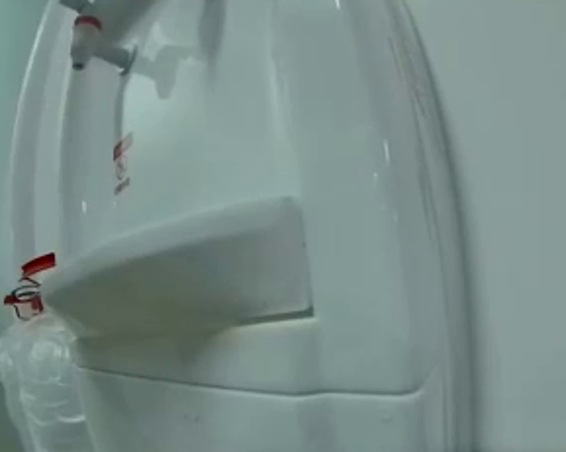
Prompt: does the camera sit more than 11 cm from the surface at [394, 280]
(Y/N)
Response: N

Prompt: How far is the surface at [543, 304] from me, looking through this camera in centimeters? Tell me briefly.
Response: About 22.5 cm.

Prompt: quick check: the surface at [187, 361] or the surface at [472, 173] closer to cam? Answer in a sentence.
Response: That's the surface at [187, 361].

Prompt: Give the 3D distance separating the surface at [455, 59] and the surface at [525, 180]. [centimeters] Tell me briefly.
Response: 17.6 cm or so.

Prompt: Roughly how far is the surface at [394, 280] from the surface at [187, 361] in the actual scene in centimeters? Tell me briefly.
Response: Best guess: 8.2 cm.

